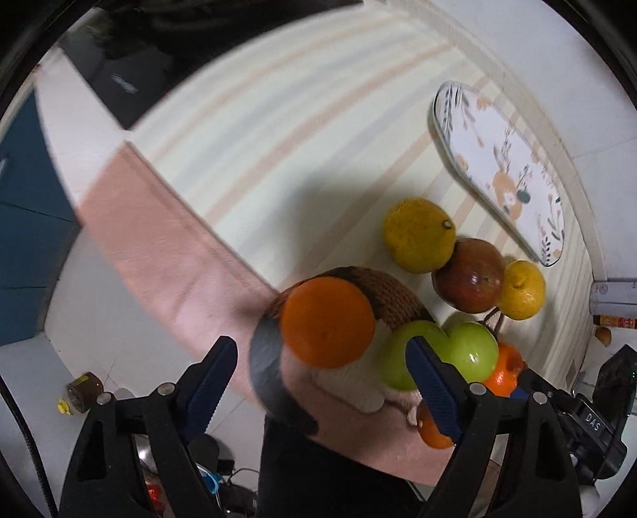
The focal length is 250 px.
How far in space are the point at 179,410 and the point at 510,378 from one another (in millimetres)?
267

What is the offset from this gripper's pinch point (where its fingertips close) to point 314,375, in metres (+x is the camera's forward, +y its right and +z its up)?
(0.046, -0.004, -0.046)

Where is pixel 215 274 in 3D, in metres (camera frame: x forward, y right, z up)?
(0.165, -0.075, -0.002)

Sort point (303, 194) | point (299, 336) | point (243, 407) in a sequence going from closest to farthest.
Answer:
point (299, 336), point (303, 194), point (243, 407)

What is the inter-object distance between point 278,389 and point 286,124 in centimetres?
21.2

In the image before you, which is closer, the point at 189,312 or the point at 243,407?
the point at 189,312

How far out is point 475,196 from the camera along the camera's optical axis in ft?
0.686

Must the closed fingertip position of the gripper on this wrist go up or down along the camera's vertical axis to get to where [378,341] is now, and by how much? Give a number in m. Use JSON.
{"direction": "down", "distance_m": 0.022}

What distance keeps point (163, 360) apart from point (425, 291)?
107.6 centimetres

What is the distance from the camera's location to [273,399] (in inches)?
6.71

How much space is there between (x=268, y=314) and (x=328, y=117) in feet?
0.555

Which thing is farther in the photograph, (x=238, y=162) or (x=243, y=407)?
(x=243, y=407)

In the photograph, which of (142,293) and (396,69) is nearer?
(142,293)

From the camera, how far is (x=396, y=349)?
0.553ft

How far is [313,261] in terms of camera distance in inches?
6.99

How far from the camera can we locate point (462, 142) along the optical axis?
19.9 centimetres

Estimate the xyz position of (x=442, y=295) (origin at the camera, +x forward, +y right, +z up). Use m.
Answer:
(0.190, 0.104, -0.021)

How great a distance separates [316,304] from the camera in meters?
0.147

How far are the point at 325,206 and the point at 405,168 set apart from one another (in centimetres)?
8.4

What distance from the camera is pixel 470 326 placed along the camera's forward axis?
17.2 centimetres

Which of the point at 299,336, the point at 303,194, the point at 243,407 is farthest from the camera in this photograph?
the point at 243,407

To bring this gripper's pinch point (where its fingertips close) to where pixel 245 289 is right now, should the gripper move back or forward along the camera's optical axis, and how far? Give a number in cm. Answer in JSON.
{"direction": "forward", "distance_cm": 3.8}

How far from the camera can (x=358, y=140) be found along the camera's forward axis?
18.6 centimetres

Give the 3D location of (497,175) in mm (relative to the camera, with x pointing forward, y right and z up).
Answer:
(209, 201, 109)

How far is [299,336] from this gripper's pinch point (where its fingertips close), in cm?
2.3

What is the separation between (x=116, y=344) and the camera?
79.7 centimetres

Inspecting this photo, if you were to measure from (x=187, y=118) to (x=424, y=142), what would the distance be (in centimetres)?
22.0
